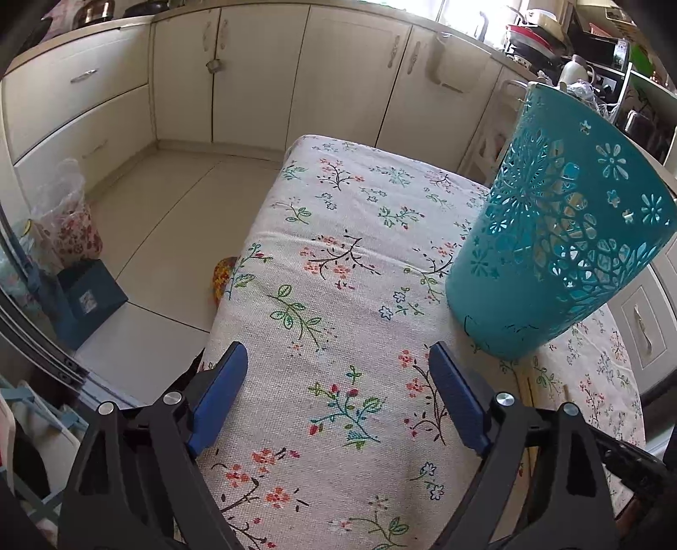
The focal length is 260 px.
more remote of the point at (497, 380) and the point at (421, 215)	point at (421, 215)
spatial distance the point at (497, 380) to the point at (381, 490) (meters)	0.11
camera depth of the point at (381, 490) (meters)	0.09
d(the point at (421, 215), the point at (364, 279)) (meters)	0.11
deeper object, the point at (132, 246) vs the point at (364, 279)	point at (132, 246)
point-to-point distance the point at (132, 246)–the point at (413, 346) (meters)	0.87
